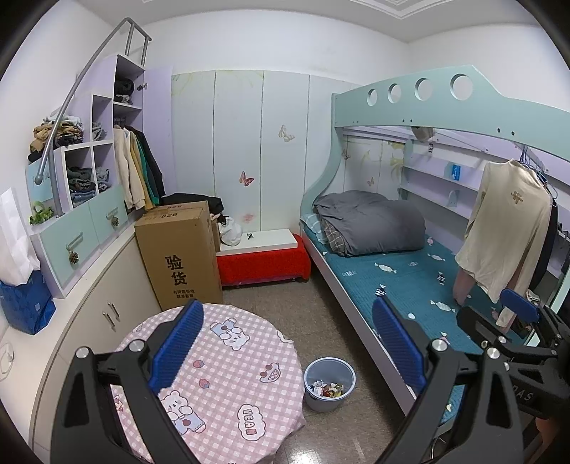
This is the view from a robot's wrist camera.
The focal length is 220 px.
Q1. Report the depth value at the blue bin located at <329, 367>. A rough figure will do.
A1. It's 1.0m away.

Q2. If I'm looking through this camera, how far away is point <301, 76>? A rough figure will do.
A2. About 1.5m from the camera.

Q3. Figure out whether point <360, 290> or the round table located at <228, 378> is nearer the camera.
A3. It looks like the round table located at <228, 378> is nearer.

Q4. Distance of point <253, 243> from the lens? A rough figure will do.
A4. Depth: 1.8m.

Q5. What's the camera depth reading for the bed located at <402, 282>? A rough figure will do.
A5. Its depth is about 1.3m.

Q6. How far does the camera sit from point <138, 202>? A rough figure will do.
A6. 1.2m from the camera.

